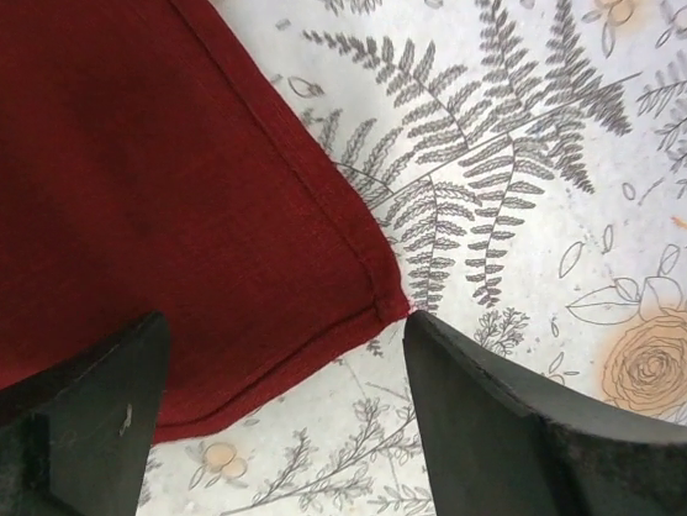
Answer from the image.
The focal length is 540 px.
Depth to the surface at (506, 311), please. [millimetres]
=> 176
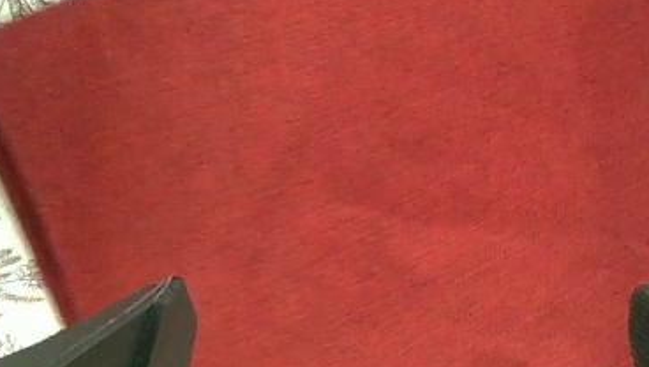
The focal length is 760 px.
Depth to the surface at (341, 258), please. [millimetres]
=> 303
